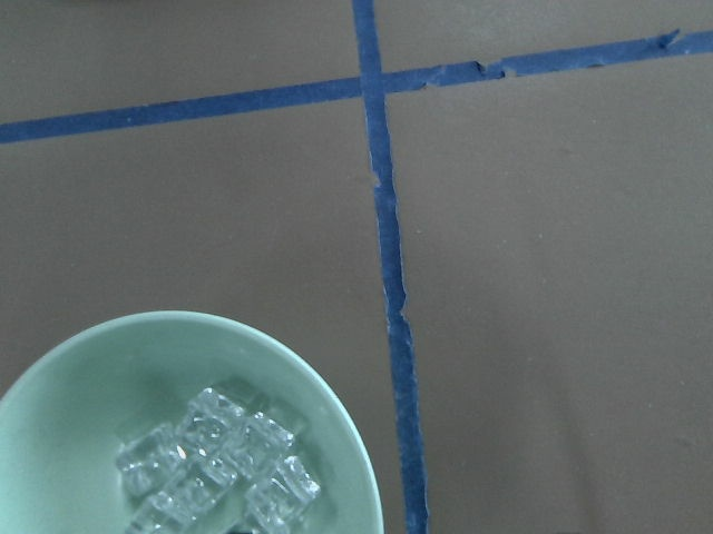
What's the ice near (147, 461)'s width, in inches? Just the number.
1.0
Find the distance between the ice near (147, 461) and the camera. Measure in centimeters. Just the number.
20.6
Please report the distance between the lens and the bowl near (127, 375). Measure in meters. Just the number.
0.196
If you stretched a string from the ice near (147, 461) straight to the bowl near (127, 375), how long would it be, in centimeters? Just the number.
3.8
